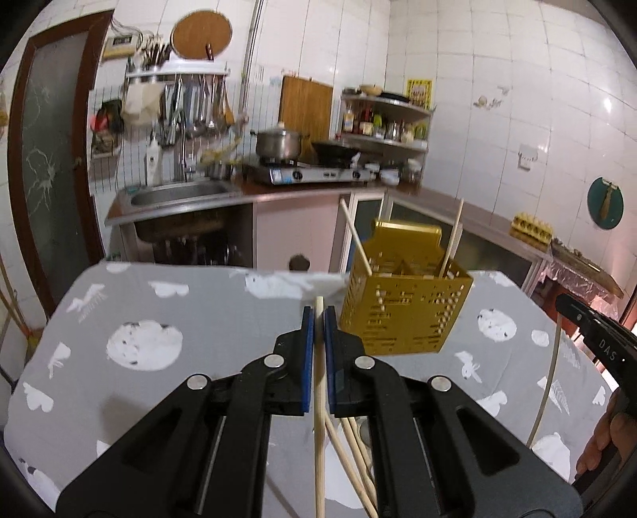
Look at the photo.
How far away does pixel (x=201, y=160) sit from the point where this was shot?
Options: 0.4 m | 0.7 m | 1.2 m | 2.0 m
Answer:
1.2 m
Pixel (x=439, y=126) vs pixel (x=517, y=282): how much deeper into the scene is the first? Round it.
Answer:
0.6 m
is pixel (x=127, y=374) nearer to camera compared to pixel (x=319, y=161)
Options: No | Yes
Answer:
Yes
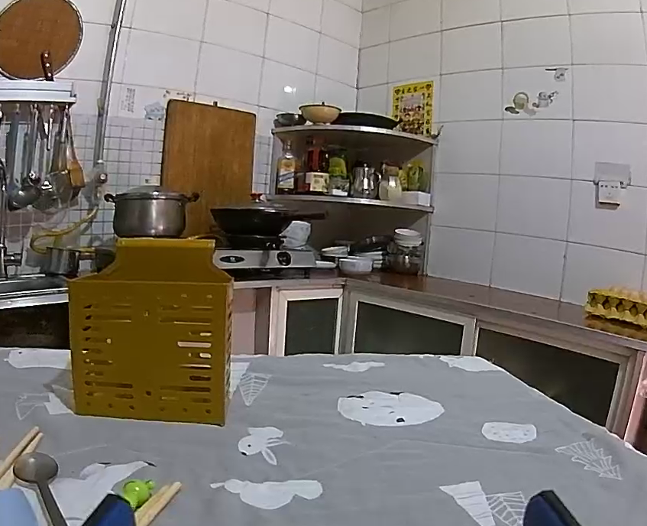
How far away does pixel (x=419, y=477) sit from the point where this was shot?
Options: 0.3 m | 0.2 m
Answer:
0.3 m
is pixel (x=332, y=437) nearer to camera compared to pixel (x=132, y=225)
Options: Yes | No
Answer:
Yes
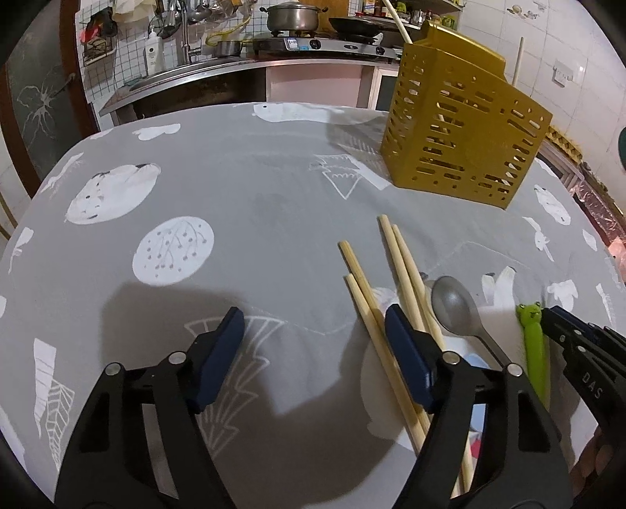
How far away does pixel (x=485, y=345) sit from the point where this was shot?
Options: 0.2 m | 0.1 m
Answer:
0.1 m
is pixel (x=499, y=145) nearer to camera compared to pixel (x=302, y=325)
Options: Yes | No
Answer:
No
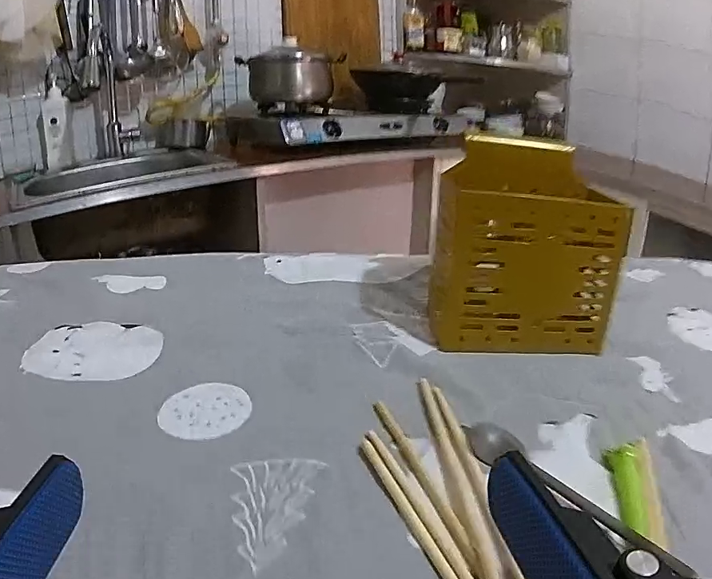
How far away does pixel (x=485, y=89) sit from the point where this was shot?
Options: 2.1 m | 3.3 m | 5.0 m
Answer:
2.1 m
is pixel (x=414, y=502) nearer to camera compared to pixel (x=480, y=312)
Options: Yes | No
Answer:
Yes
